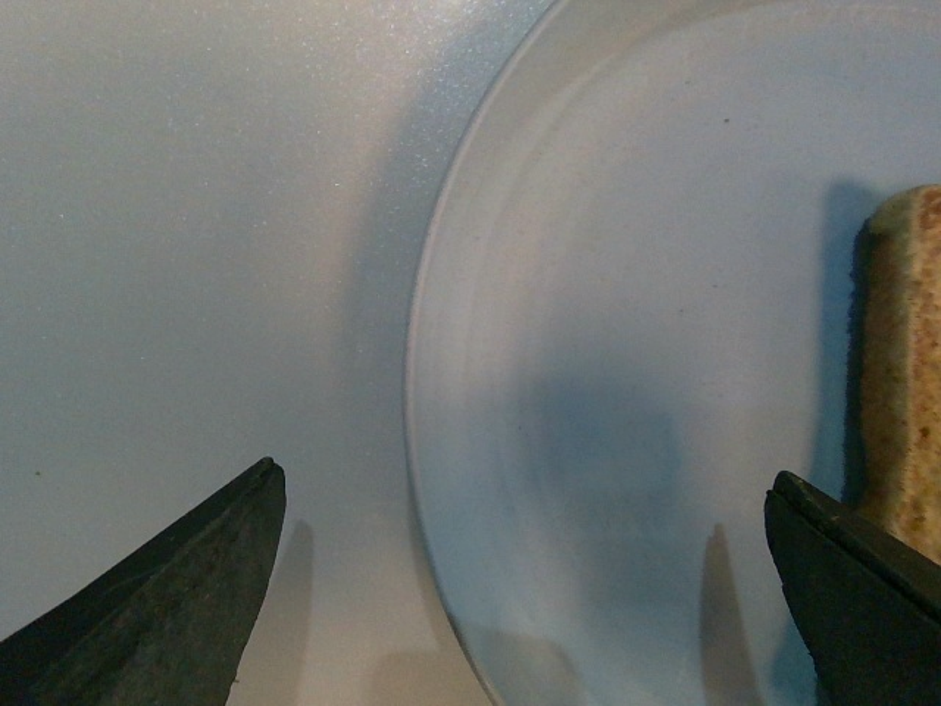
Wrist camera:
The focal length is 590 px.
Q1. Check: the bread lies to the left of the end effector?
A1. Nope.

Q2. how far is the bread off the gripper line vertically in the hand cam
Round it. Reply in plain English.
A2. 1cm up in the wrist view.

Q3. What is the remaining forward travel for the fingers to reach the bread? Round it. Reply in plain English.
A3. 2cm along the approach axis.

